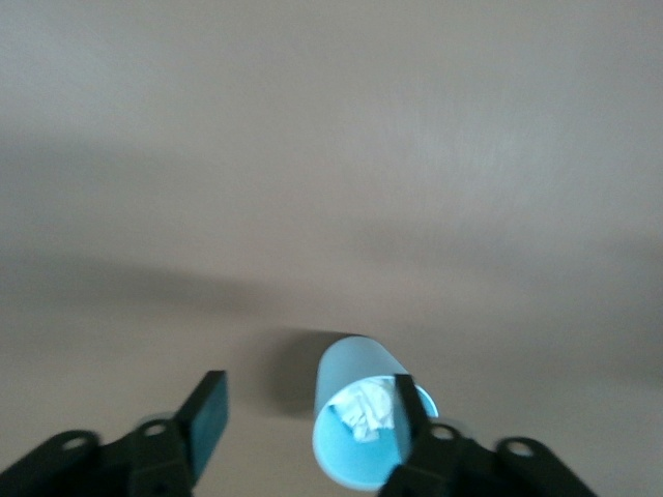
fingertip-to-cup at 341,454 lateral offset: right by 14 mm
the cup at 341,454 forward offset from fingertips along the tool axis: 72 mm
Up/down to aim the fingers at the cup at 341,454 (camera frame): down
